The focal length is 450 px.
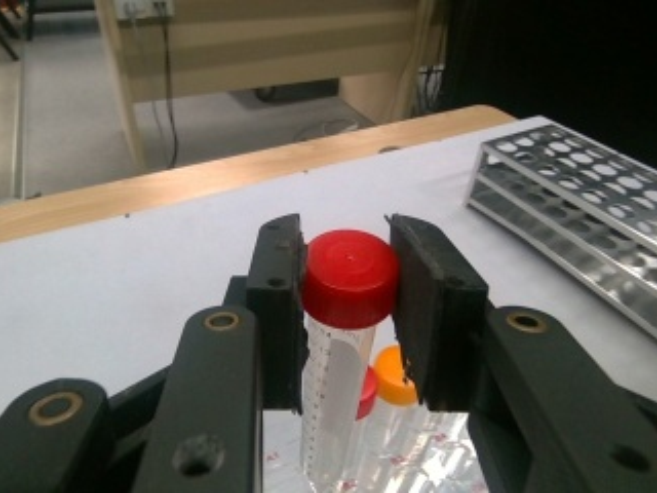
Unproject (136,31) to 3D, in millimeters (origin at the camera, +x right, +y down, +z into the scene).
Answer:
(-599, -670, 1347)

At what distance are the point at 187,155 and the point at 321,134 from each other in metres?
0.629

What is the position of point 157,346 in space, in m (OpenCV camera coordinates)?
(-0.123, 0.071, 0.311)

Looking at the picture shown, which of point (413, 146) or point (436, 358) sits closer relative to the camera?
point (436, 358)

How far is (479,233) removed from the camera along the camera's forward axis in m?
0.444

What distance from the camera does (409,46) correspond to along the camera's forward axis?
183.9 cm

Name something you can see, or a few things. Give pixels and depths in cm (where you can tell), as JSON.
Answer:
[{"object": "metal rack", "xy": [604, 220], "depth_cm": 35.5}, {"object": "red cap", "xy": [366, 391]}, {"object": "held tube", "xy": [331, 395], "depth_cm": 12.0}]

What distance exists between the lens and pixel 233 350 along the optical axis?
0.065 meters

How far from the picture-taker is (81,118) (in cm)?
214.7

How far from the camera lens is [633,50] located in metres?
1.071

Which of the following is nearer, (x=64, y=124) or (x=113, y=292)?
(x=113, y=292)

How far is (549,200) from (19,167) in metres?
2.024

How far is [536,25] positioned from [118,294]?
135.5 cm

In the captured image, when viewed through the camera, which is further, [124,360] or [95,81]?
[95,81]

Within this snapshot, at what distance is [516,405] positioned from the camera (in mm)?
63

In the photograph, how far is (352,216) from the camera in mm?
452

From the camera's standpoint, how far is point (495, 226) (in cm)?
45.4

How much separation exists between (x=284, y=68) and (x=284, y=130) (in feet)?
1.536
